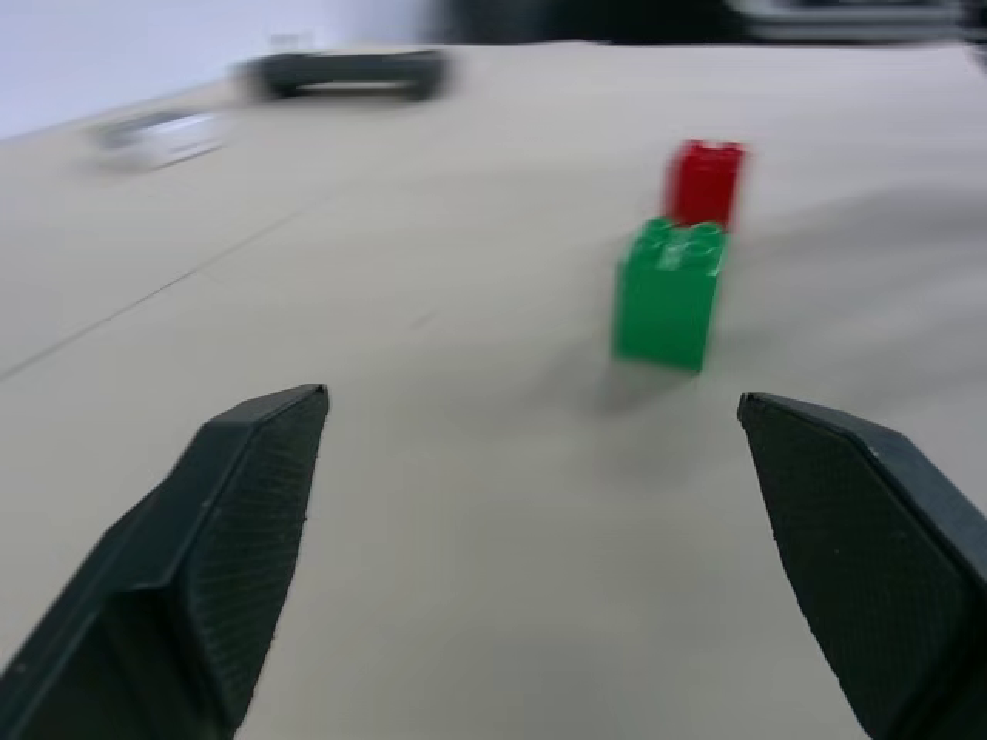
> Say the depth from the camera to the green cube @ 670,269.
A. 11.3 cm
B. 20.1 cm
B
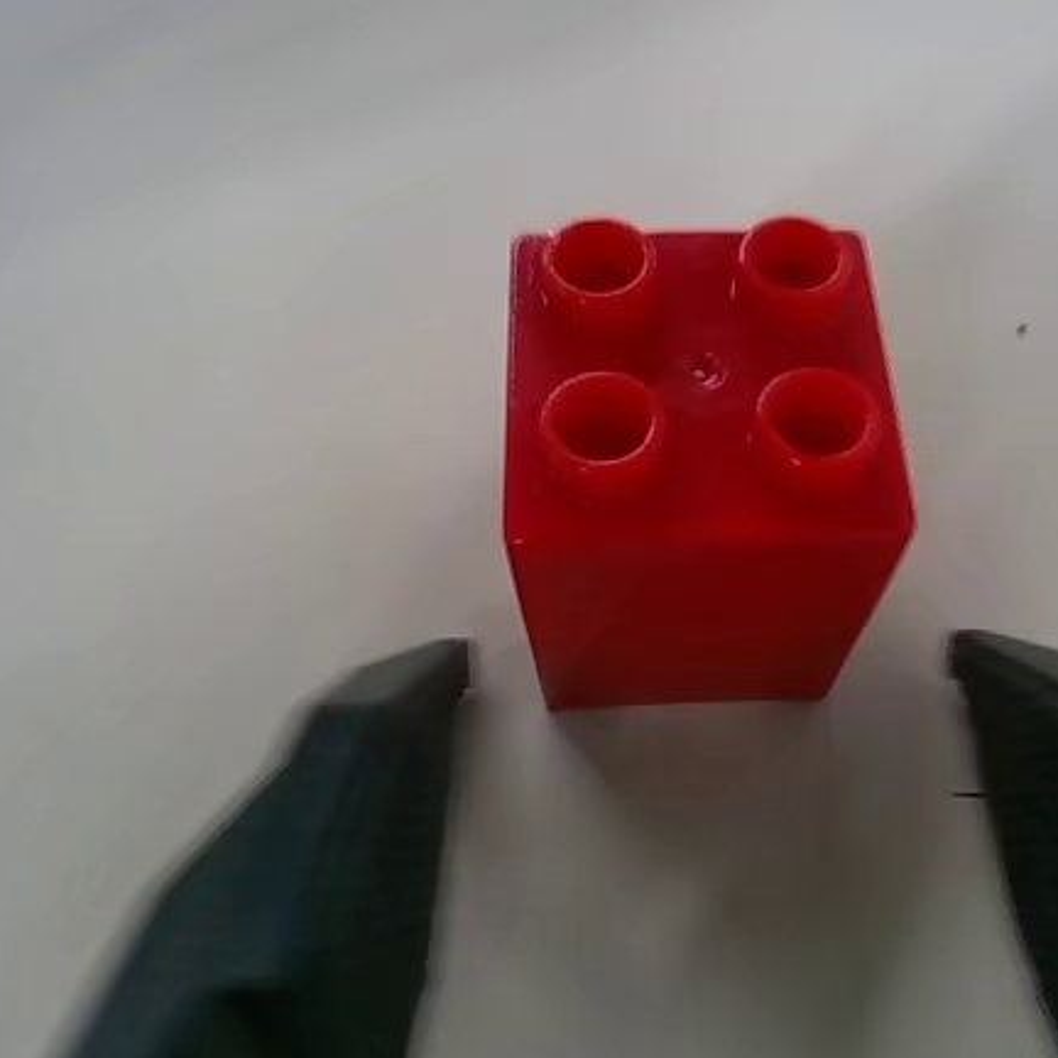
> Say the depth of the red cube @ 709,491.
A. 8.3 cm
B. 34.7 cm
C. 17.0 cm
A
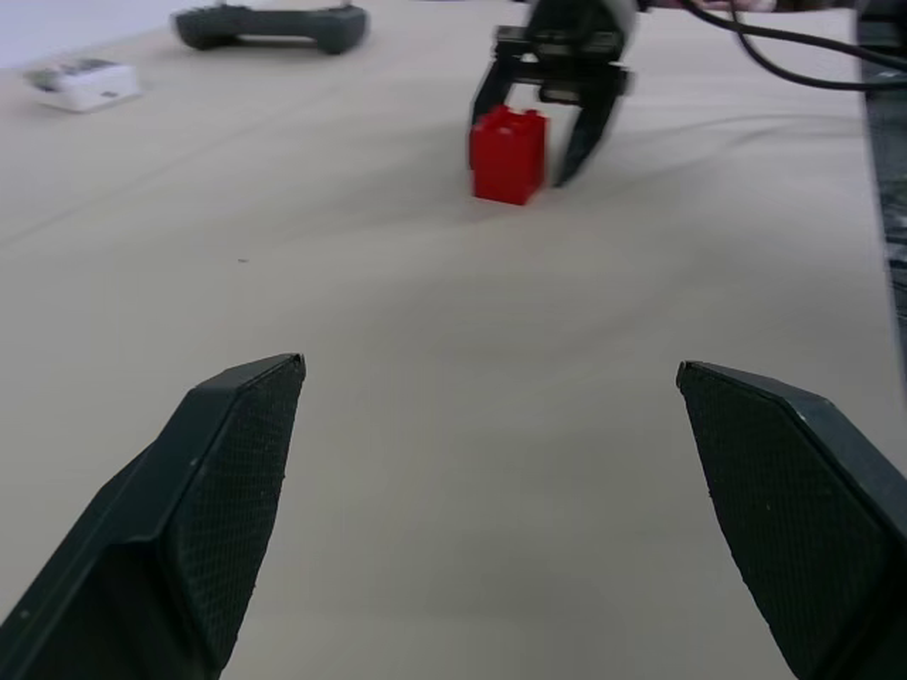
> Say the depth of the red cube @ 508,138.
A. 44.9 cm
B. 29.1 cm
B
